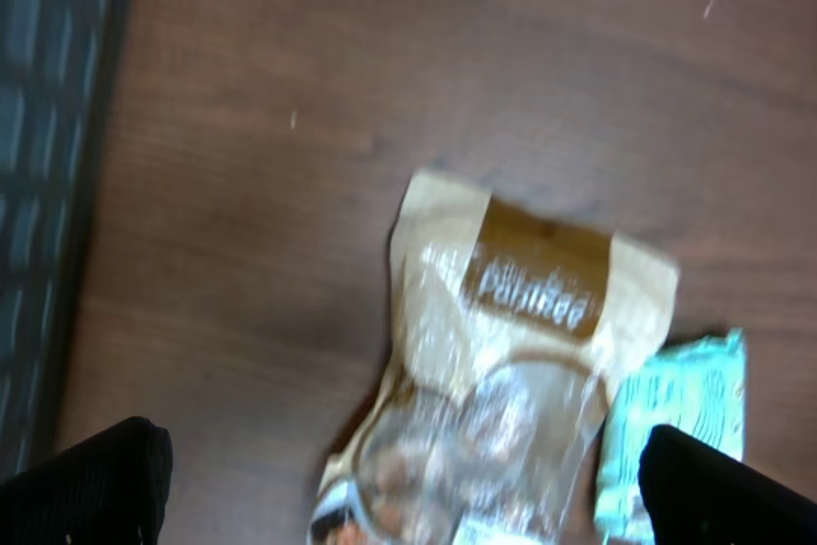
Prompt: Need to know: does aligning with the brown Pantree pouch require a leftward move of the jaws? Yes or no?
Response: no

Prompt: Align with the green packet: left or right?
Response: right

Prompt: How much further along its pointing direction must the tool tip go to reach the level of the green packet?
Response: 5.4 inches

